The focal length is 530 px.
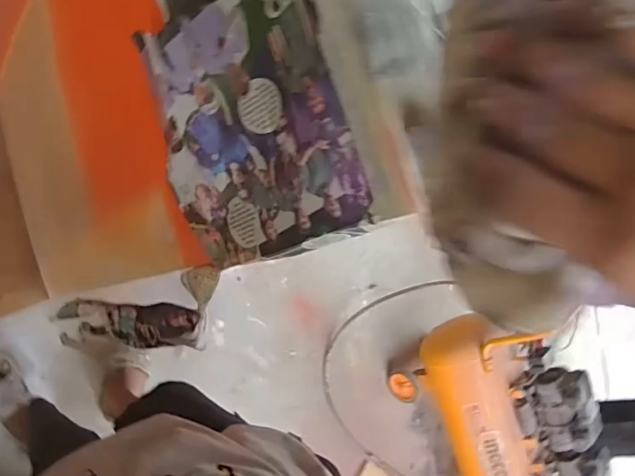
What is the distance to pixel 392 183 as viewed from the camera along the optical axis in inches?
12.28

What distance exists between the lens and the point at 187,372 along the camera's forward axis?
1358 millimetres

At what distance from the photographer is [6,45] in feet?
3.19

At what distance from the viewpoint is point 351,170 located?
1.083 ft

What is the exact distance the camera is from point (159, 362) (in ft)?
4.36

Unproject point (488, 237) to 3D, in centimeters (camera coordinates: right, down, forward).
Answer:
(6.8, 0.0, 20.4)

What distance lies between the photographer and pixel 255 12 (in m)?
0.34

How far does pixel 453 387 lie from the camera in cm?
169.3

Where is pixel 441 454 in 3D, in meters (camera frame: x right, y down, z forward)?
(0.477, 0.899, 1.992)

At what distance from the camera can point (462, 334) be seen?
165.9 cm

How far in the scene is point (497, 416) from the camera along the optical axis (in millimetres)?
1607

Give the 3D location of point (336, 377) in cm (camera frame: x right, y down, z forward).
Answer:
(5.4, 46.7, 172.4)
